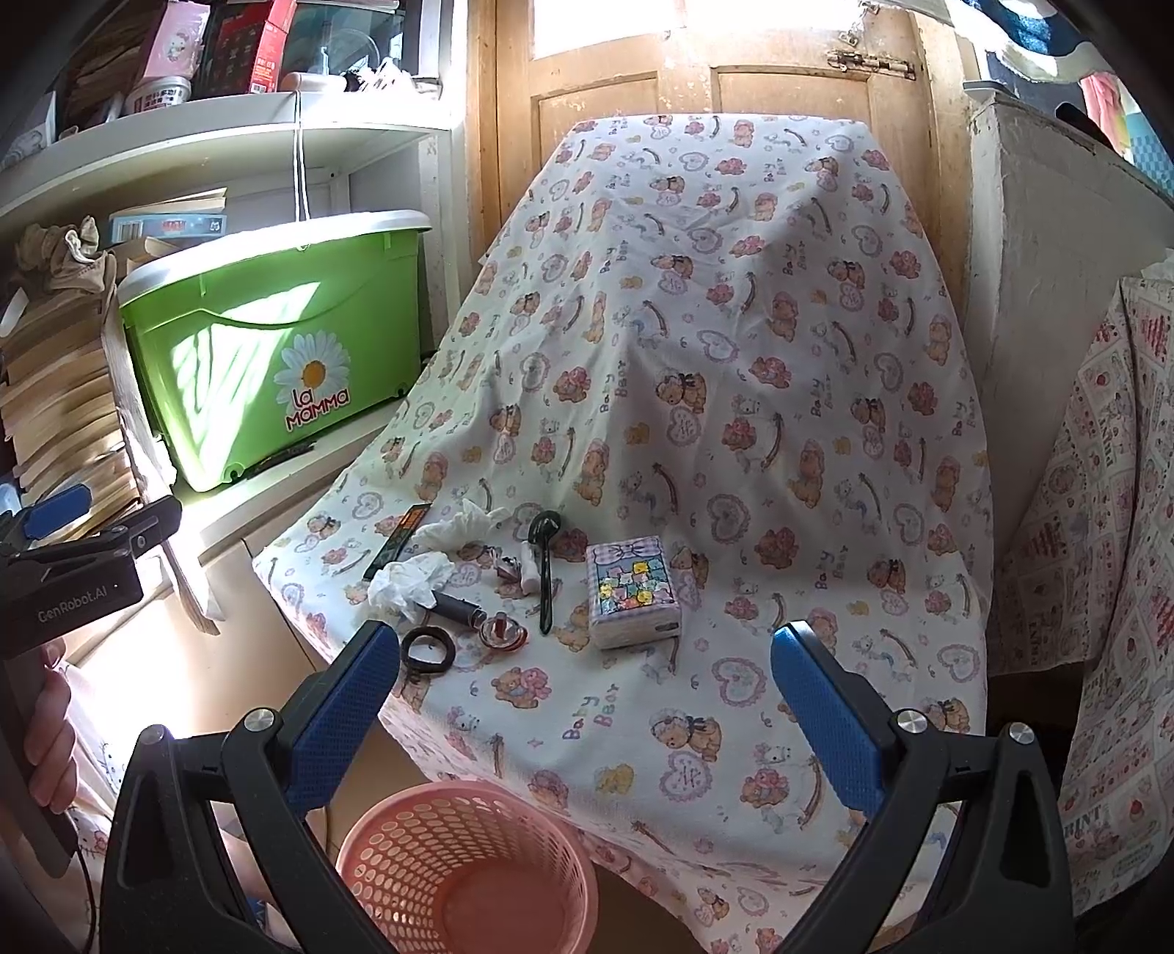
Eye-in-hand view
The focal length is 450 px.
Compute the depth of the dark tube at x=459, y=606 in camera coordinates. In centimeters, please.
28.3 cm
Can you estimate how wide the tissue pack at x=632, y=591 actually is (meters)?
0.051 m
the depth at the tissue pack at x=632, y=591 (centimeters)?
26.5 cm
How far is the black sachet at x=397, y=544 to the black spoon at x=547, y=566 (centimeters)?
13.2 cm
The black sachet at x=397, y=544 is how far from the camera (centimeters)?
34.9 cm
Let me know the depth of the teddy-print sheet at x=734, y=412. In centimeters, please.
30.5 cm
